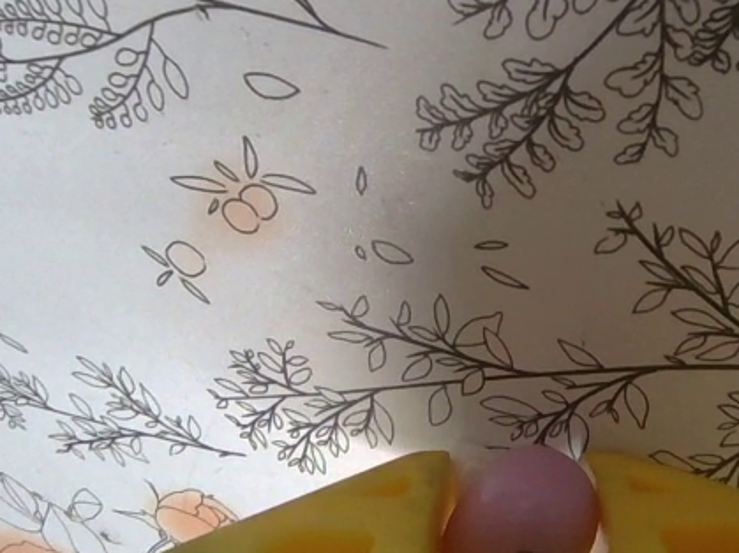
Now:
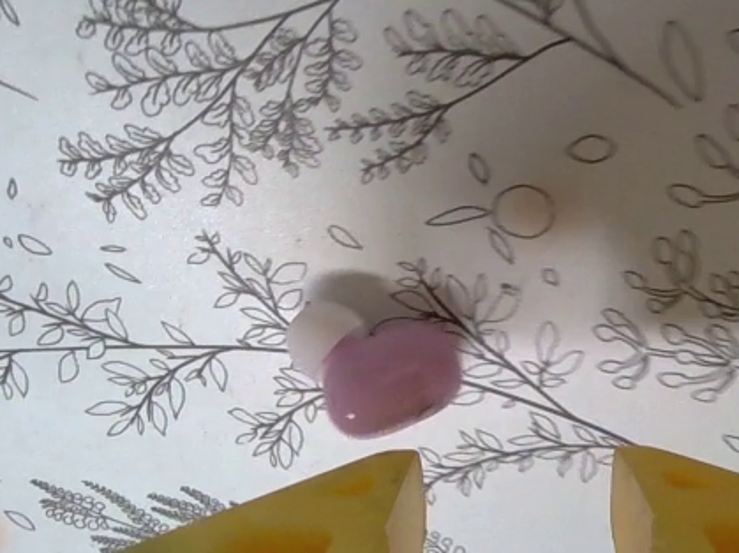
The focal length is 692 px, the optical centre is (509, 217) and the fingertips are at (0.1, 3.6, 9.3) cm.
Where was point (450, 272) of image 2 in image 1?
out of view
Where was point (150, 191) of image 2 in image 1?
[541, 154]
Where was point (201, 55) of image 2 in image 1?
out of view
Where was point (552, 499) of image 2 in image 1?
out of view
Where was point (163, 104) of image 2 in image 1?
[557, 17]
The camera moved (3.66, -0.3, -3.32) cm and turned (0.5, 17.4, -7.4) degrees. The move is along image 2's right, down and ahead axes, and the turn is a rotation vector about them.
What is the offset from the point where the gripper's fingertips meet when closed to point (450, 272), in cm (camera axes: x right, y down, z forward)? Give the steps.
Match in image 1: out of view, so can't triangulate
Depth by eye ≈ 10.8 cm
Right of the camera = (x − centre x) × depth / focal length = (450 − 509) × 10.8 / 692 = -0.9 cm
Down from the camera = (y − centre y) × depth / focal length = (272 − 217) × 10.8 / 692 = 0.9 cm
From the fingertips = (right, down, depth) − fingertips = (-0.9, 0.9, 10.8) − (0.1, 3.6, 9.3) = (-1.0, -2.7, 1.5) cm
Between the fingers? no
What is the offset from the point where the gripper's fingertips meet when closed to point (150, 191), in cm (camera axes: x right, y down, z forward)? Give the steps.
Match in image 1: (541, 154)
Lens distortion: small
Without the rotation = (541, 154) rotated by (-0.5, -17.4, 7.4) degrees = (335, 149)
Disparity in x = 335 − 150 = 185 px
Pixels from centre = 335 − 509 = -174 px
Depth = (focal length × move right − pixels from centre × move ahead) / disparity = (692 × 3.66 − (-174) × (-3.32)) / 185 = (2532.72 − 577.68) / 185 = 1955.04 / 185 = 10.6 cm
Right of the camera = (x − centre x) × depth / focal length = (150 − 509) × 10.6 / 692 = -5.5 cm
Down from the camera = (y − centre y) × depth / focal length = (191 − 217) × 10.6 / 692 = -0.4 cm
From the fingertips = (right, down, depth) − fingertips = (-5.5, -0.4, 10.6) − (0.1, 3.6, 9.3) = (-5.6, -4.0, 1.3) cm
Between the fingers? no
